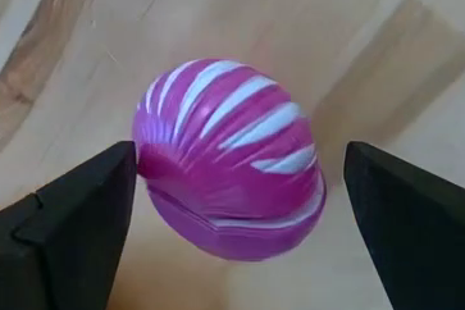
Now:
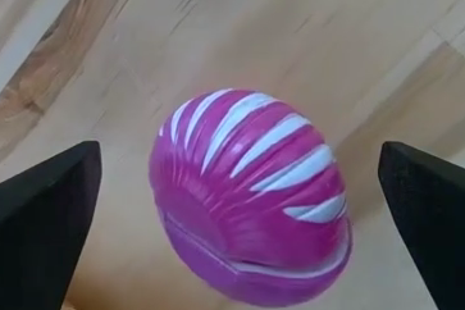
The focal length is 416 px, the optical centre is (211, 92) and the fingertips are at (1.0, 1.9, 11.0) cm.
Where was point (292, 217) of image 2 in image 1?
[260, 169]
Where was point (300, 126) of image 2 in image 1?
[263, 86]
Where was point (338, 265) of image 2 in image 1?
[315, 212]
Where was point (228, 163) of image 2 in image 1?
[197, 126]
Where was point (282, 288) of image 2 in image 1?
[262, 239]
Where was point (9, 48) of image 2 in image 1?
out of view
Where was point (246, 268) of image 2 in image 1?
[224, 223]
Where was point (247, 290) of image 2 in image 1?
[228, 244]
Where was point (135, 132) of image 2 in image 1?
[121, 110]
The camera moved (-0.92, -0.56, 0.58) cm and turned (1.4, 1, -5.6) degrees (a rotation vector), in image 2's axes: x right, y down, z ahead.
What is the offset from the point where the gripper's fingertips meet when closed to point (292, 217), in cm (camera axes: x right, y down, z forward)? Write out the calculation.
In image 1: (260, 169)
Lens distortion: small
Corrected for the turn = (260, 169) rotated by (-1.4, -1, 5.6) degrees = (245, 183)
Parallax in x = 245 − 292 = -47 px
Pixels from centre = 245 − 211 = 34 px
Depth = (focal length × move right − pixels from centre × move ahead) ÷ parallax = (416 × (-0.92) − 34 × 0.58) ÷ (-47) = (-382.72 − 19.72) ÷ (-47) = -402.44 ÷ (-47) = 8.6 cm
Right of the camera = (x − centre x) × depth ÷ focal length = (292 − 211) × 8.6 ÷ 416 = 1.7 cm
Down from the camera = (y − centre y) × depth ÷ focal length = (217 − 92) × 8.6 ÷ 416 = 2.6 cm
From the fingertips = (right, down, depth) − fingertips = (1.7, 2.6, 8.6) − (1.0, 1.9, 11.0) = (0.7, 0.7, -2.4) cm
If I closed now, would that point be between the fingertips? yes
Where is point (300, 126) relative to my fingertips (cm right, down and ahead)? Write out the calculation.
In image 1: (263, 86)
Lens distortion: small
Corrected for the turn = (263, 86) rotated by (-1.4, -1, 5.6) degrees = (255, 101)
Parallax in x = 255 − 300 = -45 px
Pixels from centre = 255 − 211 = 44 px
Depth = (focal length × move right − pixels from centre × move ahead) ÷ parallax = (416 × (-0.92) − 44 × 0.58) ÷ (-45) = (-382.72 − 25.52) ÷ (-45) = -408.24 ÷ (-45) = 9.1 cm
Right of the camera = (x − centre x) × depth ÷ focal length = (300 − 211) × 9.1 ÷ 416 = 1.9 cm
Down from the camera = (y − centre y) × depth ÷ focal length = (126 − 92) × 9.1 ÷ 416 = 0.7 cm
From the fingertips = (right, down, depth) − fingertips = (1.9, 0.7, 9.1) − (1.0, 1.9, 11.0) = (0.9, -1.2, -1.9) cm
If I closed now, would that point be between the fingertips? maybe
